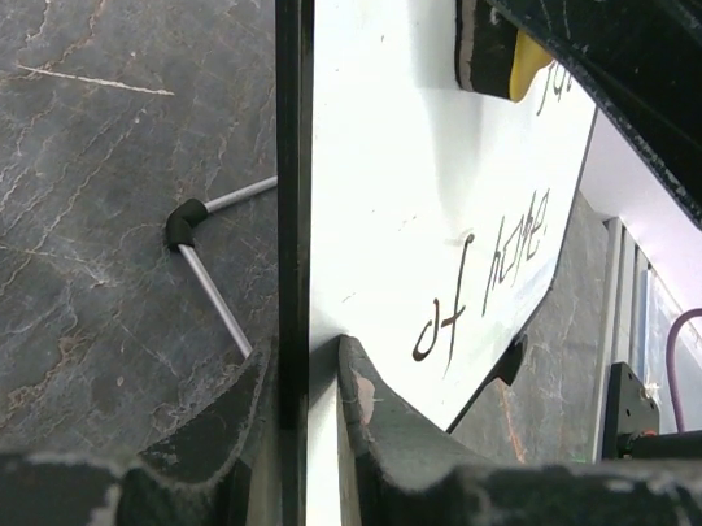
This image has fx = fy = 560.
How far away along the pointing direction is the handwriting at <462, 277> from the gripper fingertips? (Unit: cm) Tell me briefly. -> The axial distance from the jaws to the handwriting at <462, 277> is 5.7 centimetres.
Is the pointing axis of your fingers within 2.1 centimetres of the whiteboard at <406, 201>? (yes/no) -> no
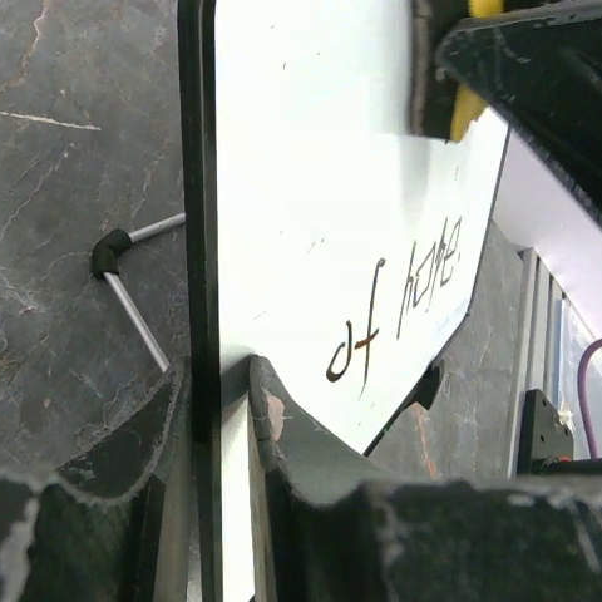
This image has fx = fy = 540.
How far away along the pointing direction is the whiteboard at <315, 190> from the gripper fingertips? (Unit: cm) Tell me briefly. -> The axial distance from the jaws to the whiteboard at <315, 190> is 3.4 centimetres.
